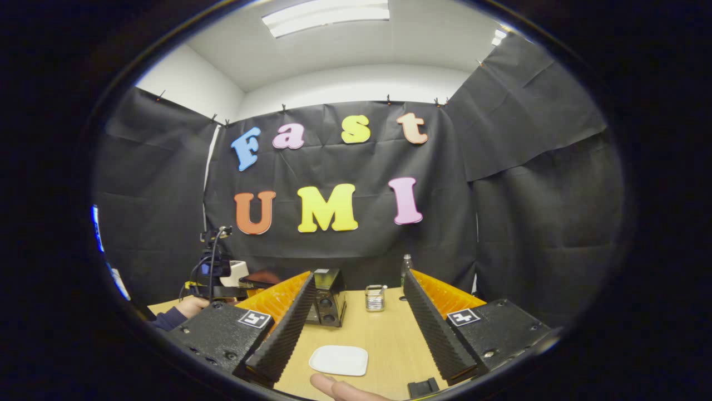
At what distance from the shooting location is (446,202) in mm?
983

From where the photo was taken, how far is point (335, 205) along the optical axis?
41.73 inches

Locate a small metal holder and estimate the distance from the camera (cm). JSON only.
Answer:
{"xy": [375, 298], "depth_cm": 62.5}

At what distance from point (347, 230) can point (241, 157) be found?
3.230ft

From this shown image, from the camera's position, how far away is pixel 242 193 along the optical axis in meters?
1.03

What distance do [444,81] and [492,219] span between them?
173.8 centimetres

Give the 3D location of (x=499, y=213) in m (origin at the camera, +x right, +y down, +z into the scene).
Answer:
(0.723, 0.051, 0.703)

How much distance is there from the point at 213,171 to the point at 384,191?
4.167 ft

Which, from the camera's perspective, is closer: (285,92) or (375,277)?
(375,277)

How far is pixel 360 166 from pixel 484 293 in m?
1.20

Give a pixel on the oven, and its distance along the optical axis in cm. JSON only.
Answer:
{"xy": [325, 298], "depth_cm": 46.2}

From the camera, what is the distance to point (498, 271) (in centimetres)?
65.1

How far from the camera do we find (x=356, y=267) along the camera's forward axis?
97.4 centimetres

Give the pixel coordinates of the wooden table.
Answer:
(384, 340)

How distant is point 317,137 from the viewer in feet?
3.78

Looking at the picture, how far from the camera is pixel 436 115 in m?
1.12

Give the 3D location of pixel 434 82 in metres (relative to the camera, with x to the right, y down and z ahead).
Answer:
(0.823, -1.469, 1.344)

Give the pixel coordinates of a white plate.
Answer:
[339,360]

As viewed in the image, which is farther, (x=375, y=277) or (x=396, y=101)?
(x=396, y=101)

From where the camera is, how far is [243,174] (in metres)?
1.06

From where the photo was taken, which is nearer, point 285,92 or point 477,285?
point 477,285
